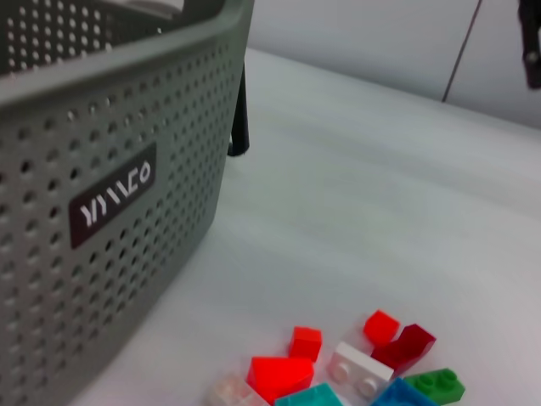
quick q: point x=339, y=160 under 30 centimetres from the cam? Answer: no
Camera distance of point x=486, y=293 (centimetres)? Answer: 37.5 centimetres
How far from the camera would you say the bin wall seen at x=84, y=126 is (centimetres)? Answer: 16.9 centimetres
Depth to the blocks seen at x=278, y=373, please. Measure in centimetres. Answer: 25.7 centimetres
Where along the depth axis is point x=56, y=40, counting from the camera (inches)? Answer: 15.2 inches
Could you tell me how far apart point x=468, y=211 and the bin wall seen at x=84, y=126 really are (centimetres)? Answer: 39.8 centimetres
